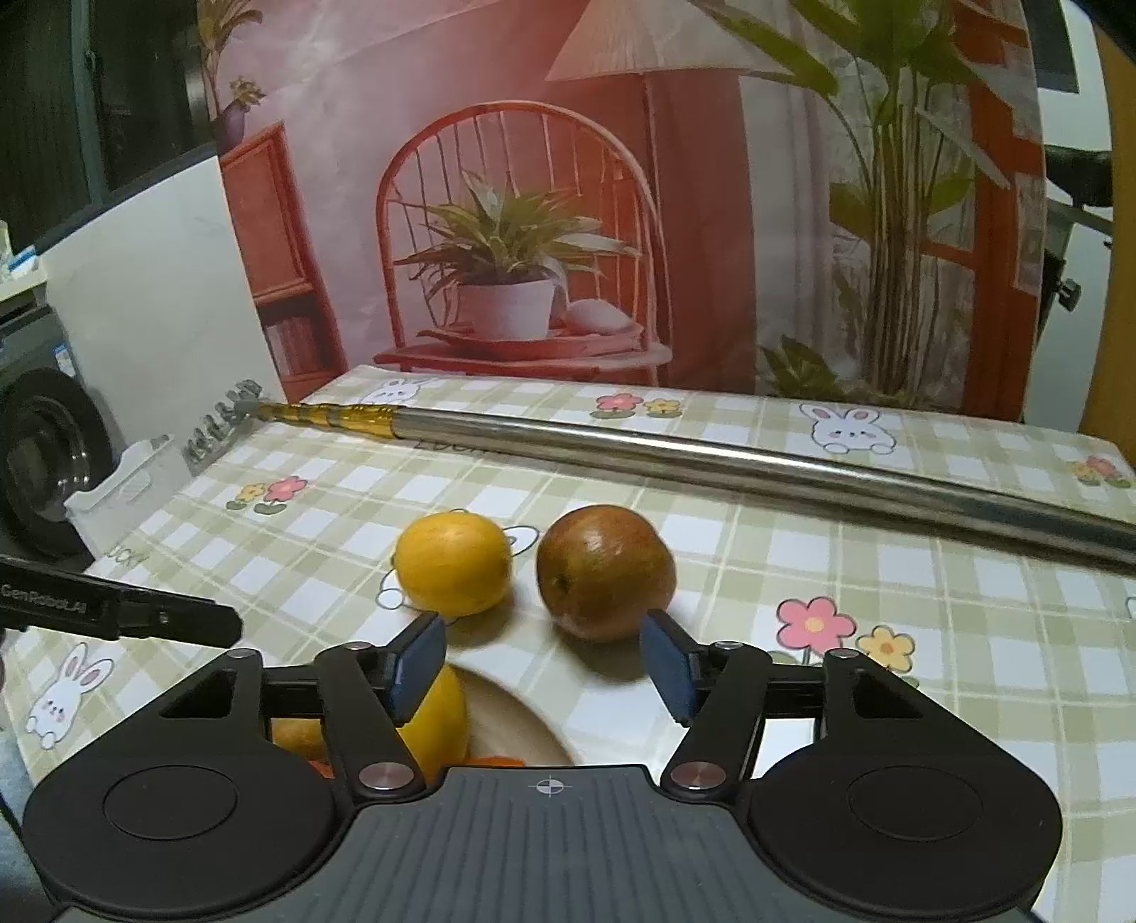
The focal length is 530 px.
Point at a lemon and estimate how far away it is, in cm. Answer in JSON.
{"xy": [451, 559], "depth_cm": 25.6}
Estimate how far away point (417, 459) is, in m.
0.439
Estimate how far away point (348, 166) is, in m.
0.642
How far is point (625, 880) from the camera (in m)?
0.040
